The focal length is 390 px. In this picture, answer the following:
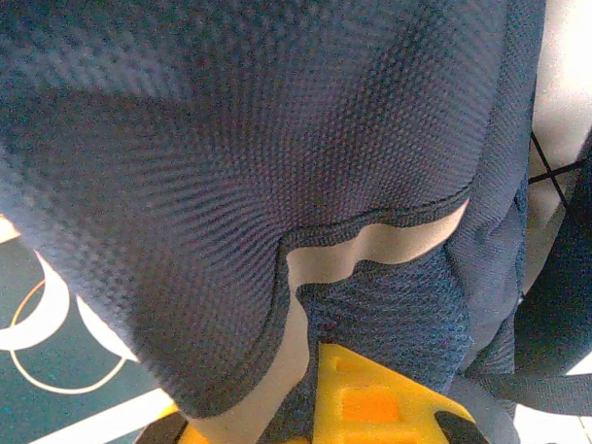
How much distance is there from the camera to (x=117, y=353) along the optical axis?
593mm

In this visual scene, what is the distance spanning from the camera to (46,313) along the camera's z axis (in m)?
0.594

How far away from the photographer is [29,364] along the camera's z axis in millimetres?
581

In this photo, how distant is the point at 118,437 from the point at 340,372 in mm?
642

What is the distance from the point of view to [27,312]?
23.31 inches

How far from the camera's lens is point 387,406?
69 millimetres

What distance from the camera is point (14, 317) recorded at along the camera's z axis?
589 mm

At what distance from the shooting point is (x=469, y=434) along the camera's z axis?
0.184 feet

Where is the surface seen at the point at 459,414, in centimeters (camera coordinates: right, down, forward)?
(2.7, 3.1, 6.1)

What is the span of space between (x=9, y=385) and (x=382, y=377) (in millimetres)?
704

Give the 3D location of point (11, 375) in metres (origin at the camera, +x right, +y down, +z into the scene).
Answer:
(-0.429, 0.231, 0.575)

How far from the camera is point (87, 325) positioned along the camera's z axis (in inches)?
23.46

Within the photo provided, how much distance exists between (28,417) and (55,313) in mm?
153

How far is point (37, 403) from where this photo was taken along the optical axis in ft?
1.876

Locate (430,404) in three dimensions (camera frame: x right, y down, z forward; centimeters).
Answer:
(2.3, 3.1, 6.4)

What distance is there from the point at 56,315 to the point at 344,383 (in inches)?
25.89

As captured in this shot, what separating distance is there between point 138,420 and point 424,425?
0.641 m
